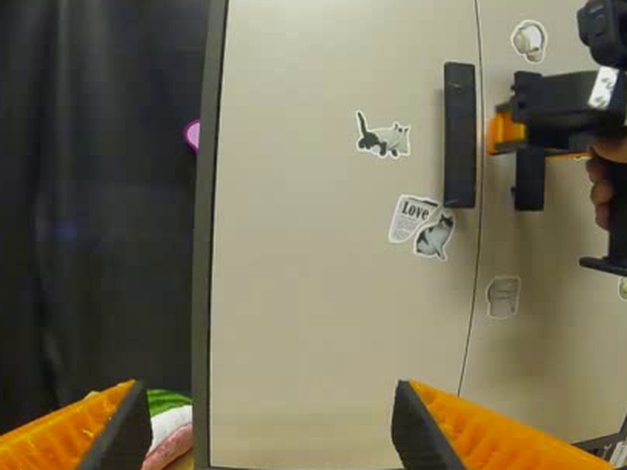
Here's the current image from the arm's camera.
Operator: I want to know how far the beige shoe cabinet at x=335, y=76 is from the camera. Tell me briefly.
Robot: The distance between the lens and the beige shoe cabinet at x=335, y=76 is 42.2 centimetres.
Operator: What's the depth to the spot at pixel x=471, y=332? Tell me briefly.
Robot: In camera coordinates, the spot at pixel x=471, y=332 has a depth of 46.9 centimetres.
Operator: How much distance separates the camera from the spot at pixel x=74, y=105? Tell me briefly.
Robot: From the viewpoint of this photo, the spot at pixel x=74, y=105 is 80.4 centimetres away.
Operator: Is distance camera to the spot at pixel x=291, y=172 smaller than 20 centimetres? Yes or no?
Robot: No.
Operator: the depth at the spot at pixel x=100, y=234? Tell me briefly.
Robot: The estimated depth of the spot at pixel x=100, y=234 from the camera is 84.5 centimetres.
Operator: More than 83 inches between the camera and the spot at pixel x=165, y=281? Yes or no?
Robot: No.
